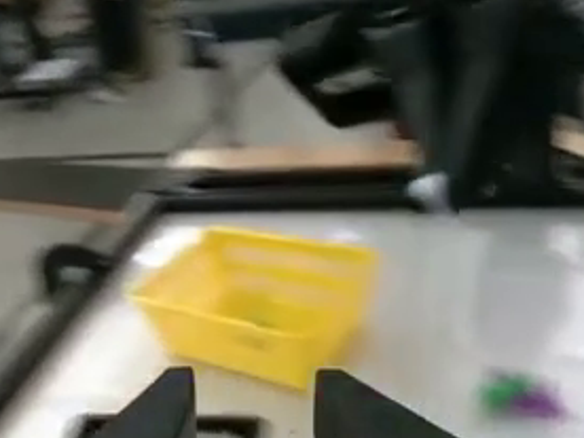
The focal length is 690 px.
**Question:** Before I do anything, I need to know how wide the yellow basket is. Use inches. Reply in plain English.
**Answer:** About 6.2 inches.

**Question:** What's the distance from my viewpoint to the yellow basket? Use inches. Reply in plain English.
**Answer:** I'd say 22.1 inches.

